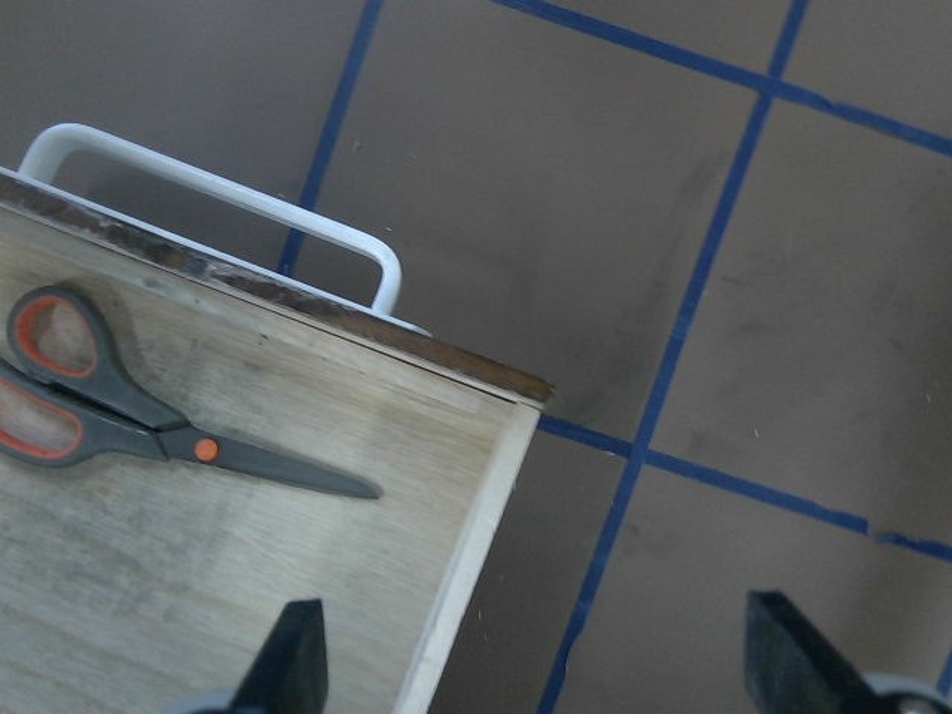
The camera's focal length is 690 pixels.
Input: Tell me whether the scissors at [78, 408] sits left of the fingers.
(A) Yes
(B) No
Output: (A) Yes
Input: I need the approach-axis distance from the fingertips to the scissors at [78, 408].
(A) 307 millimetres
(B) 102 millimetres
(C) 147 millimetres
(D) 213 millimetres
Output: (C) 147 millimetres
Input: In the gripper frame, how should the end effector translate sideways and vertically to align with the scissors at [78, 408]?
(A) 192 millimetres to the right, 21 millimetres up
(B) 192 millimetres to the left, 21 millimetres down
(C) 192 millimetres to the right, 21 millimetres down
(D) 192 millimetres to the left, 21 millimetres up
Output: (D) 192 millimetres to the left, 21 millimetres up
